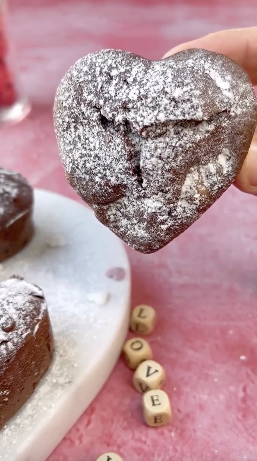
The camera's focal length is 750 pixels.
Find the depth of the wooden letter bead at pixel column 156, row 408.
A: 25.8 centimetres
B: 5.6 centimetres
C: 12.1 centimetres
A
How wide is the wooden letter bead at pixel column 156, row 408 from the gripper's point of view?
0.9 centimetres.
